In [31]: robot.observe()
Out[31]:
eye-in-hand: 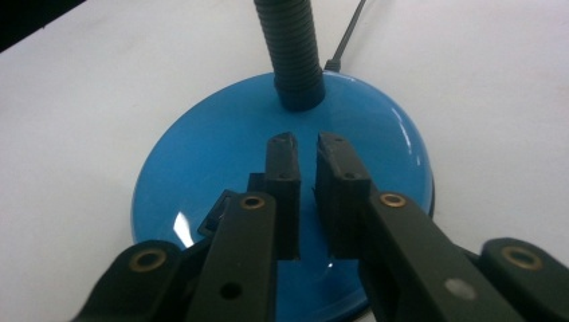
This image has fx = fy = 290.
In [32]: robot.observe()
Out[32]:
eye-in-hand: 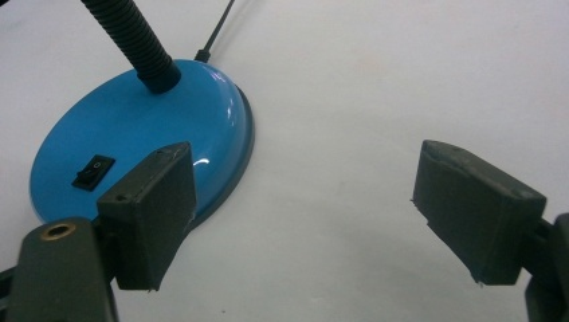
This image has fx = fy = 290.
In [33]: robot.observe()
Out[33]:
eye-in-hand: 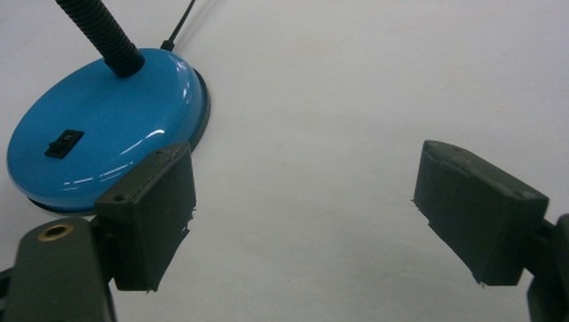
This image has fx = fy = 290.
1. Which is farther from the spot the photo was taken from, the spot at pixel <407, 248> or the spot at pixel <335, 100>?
The spot at pixel <335, 100>.
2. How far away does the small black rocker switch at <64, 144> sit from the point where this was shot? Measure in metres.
0.179 m.
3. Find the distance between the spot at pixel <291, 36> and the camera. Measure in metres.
0.246 m.
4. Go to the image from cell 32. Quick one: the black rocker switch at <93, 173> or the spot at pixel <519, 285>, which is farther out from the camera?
The black rocker switch at <93, 173>.
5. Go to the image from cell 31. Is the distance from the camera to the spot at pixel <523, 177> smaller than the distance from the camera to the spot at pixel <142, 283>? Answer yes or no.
No.
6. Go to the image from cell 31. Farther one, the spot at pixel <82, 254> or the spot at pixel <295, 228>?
The spot at pixel <82, 254>.
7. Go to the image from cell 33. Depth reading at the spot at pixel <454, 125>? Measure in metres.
0.166 m.
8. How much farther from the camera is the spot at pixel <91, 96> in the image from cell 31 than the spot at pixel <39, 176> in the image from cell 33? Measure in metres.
0.074 m.
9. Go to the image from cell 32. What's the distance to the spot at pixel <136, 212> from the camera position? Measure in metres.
0.065 m.
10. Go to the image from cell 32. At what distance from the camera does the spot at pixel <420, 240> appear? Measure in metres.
0.130 m.
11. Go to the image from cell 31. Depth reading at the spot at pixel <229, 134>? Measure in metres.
0.143 m.
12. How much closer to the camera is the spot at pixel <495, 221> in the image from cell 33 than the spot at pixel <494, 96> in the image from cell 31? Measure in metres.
0.091 m.
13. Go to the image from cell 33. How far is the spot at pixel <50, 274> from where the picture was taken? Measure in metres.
0.052 m.
